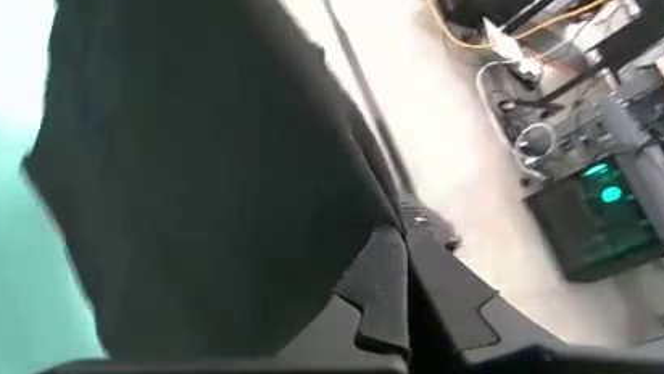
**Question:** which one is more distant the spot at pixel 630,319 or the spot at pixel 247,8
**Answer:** The spot at pixel 630,319

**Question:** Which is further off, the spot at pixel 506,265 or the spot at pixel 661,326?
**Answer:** The spot at pixel 661,326

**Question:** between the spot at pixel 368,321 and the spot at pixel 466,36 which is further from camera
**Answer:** The spot at pixel 466,36

